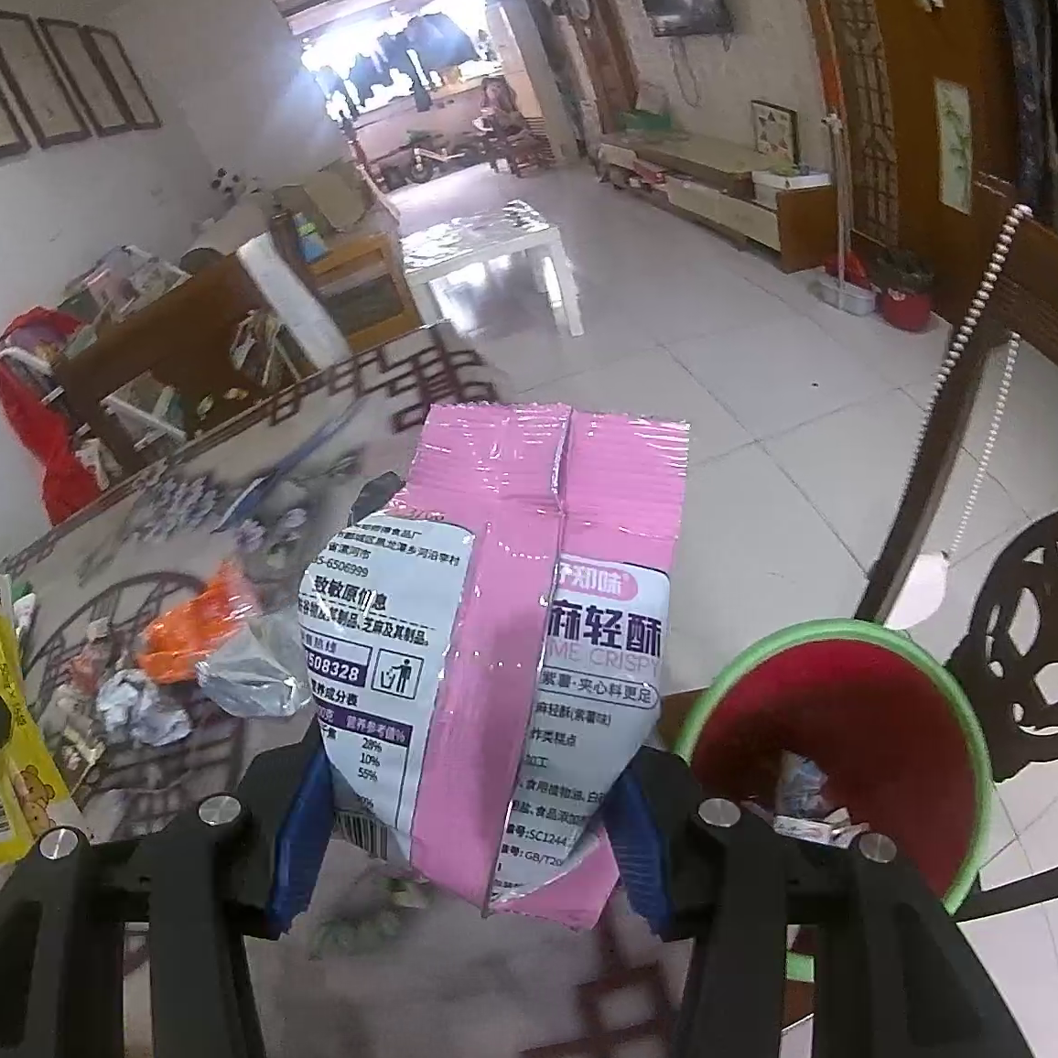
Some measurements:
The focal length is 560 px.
**Which side edge of the frame is the orange bag located at column 188, row 632 farthest from: left or right?**
right

**In standard image coordinates, is the x value of the yellow packet located at column 10, row 797 less than half the image width?**
yes

**Nudging the yellow packet located at column 10, row 797 so it sits nearer the image's vertical centre line means moving it which way, right or left?**
right

**If the camera pans steadily, which direction, left or right, keeps the orange bag located at column 188, row 632 in view the longest?**
left

